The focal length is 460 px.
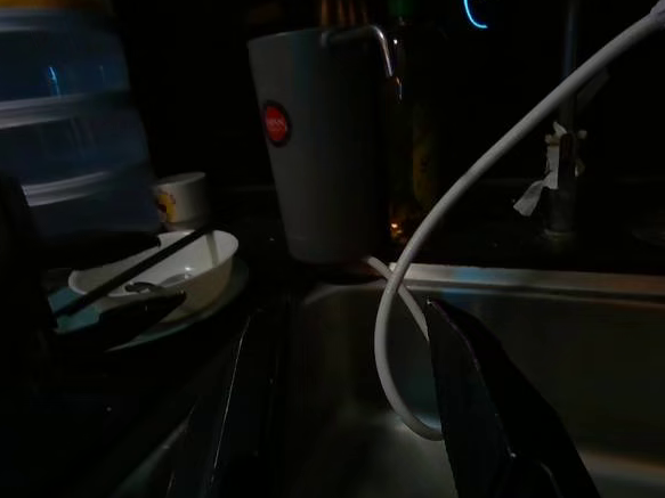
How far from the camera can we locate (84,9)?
0.59 metres

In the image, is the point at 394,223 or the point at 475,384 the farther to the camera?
the point at 394,223

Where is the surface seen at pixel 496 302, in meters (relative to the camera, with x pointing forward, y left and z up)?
(0.473, -0.166, -0.054)

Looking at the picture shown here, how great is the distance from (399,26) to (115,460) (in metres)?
0.46

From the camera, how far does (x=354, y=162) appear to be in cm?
48.0

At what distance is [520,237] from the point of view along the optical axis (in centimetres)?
51.3

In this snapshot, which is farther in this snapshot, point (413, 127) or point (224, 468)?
point (413, 127)

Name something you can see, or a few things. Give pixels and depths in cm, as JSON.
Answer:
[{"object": "grey canister", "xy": [315, 147], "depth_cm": 46.3}]

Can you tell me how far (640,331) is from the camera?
0.42m

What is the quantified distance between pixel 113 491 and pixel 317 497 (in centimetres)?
24.6

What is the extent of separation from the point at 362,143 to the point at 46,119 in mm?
403

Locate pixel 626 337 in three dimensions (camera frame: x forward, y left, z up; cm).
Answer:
(43.2, -27.1, -8.2)

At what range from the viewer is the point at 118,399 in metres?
0.34

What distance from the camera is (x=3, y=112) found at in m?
0.55

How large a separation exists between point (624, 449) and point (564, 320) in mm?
145

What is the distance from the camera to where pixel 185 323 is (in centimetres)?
40.4

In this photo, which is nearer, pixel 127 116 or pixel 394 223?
pixel 394 223

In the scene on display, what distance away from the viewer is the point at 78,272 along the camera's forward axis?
0.42m
